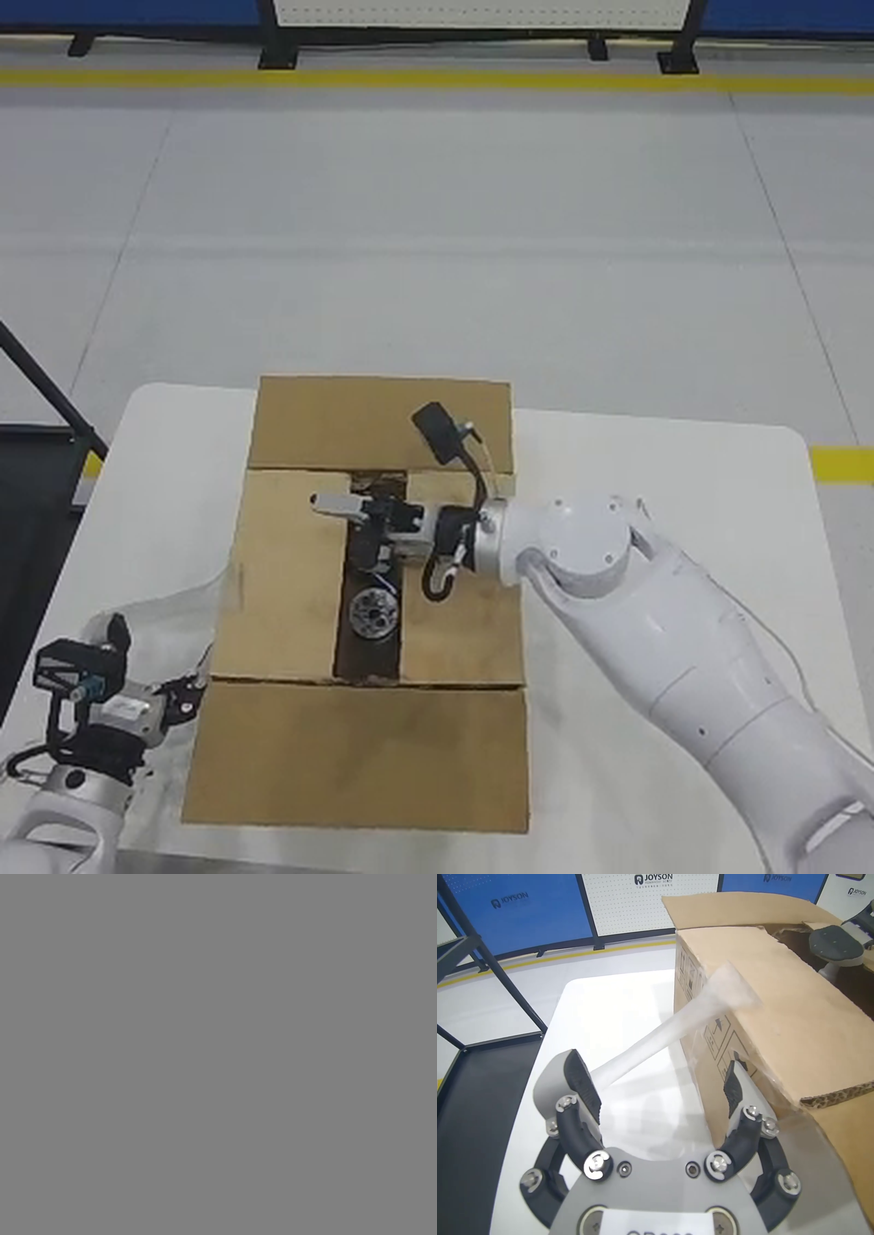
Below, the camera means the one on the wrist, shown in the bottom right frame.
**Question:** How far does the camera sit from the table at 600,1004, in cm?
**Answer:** 37.9 cm

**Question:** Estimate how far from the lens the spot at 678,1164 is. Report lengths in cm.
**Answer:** 6.1 cm

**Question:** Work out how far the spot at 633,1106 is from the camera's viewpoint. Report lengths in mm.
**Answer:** 239 mm

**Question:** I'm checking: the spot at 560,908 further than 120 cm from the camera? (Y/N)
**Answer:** Y

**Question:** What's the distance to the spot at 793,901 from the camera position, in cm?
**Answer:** 27.8 cm

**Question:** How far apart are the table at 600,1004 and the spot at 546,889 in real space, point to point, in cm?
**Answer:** 217.4 cm

